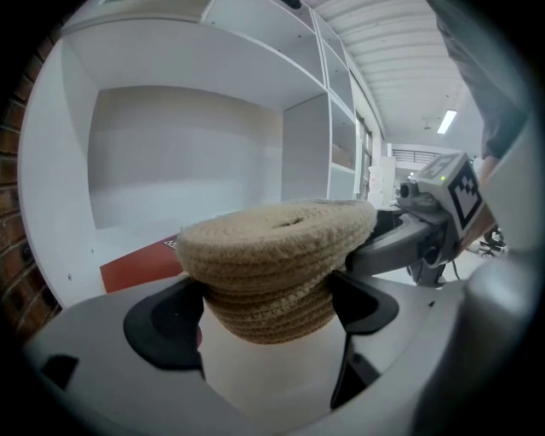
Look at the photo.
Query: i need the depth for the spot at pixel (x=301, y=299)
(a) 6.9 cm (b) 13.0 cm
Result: a
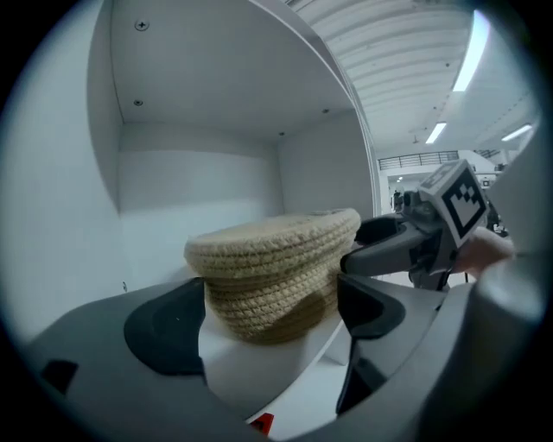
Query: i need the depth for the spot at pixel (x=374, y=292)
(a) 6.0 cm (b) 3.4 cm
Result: a
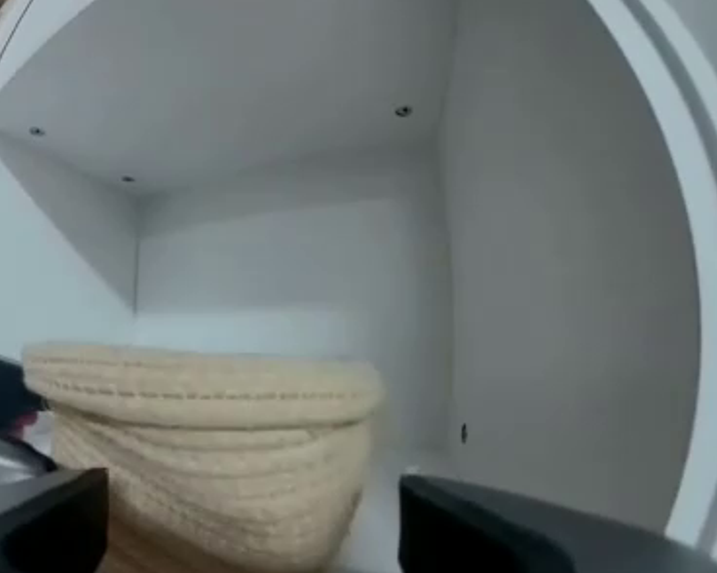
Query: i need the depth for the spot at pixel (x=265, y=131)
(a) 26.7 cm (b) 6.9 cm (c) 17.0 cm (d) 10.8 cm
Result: a
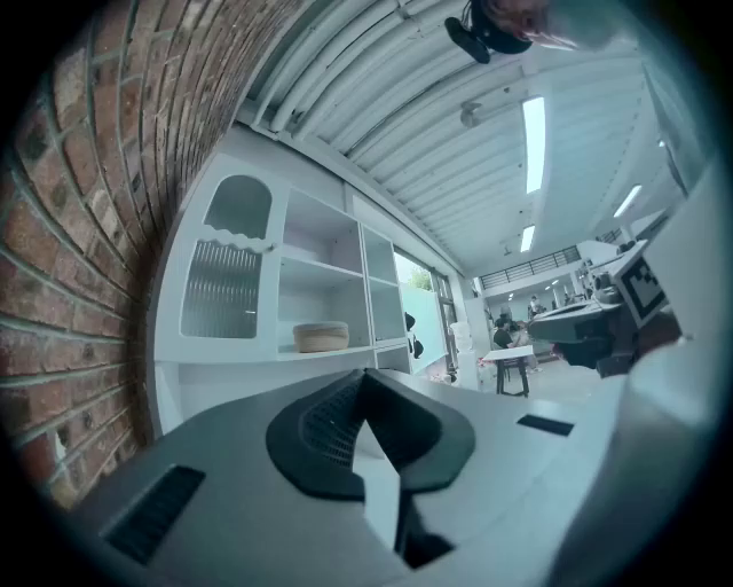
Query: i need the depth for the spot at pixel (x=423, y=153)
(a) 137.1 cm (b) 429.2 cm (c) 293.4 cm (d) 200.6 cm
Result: a
